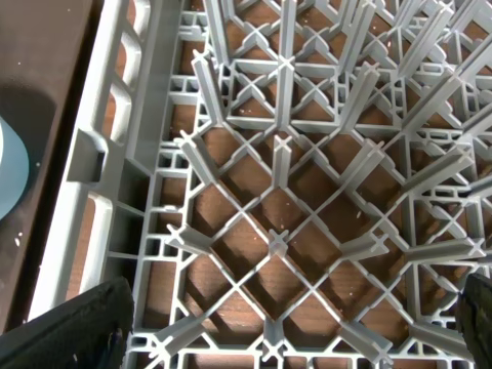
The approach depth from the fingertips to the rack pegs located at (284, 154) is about 10.7cm.
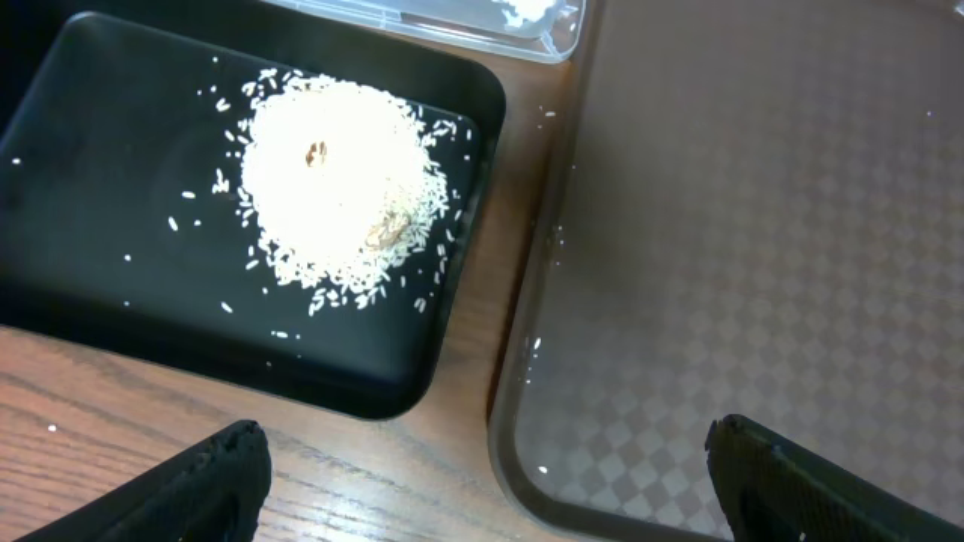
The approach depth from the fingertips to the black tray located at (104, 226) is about 17.0cm.
